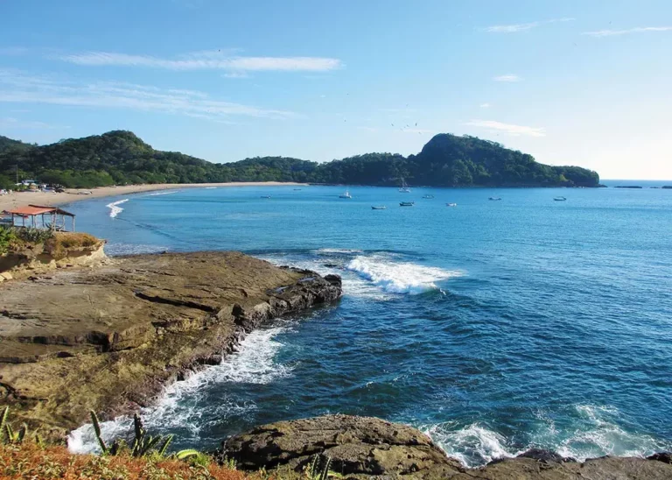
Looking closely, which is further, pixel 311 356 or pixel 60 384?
pixel 311 356

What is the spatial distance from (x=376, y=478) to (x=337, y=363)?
10462mm

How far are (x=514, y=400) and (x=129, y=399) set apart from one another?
14734 mm

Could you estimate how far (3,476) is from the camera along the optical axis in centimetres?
718

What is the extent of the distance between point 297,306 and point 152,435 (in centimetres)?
1528

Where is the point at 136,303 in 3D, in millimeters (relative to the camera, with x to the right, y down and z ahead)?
(-10365, 3303, 24312)

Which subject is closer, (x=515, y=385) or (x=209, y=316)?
(x=515, y=385)

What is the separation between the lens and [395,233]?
69.1 meters

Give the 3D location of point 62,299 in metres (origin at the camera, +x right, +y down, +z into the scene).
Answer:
(-13.47, 2.91, 23.00)

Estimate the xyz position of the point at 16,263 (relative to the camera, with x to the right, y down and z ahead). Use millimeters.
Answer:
(-18397, 1334, 26859)

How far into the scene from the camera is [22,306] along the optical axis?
70.5 feet

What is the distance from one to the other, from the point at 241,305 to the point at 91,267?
10.7m

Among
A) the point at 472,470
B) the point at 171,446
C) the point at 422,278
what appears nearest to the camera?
the point at 472,470

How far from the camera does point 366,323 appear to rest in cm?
2769

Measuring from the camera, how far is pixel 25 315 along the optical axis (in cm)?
2052

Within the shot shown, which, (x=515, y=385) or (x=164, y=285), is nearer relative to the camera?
(x=515, y=385)

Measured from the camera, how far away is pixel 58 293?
2377 centimetres

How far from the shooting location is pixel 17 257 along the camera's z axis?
2691 centimetres

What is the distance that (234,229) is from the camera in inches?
2692

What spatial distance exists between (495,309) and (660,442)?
14.4 meters

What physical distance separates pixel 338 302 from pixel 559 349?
13993 millimetres

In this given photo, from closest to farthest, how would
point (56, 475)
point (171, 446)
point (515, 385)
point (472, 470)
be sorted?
point (56, 475) < point (472, 470) < point (171, 446) < point (515, 385)

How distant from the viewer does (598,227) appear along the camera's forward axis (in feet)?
252
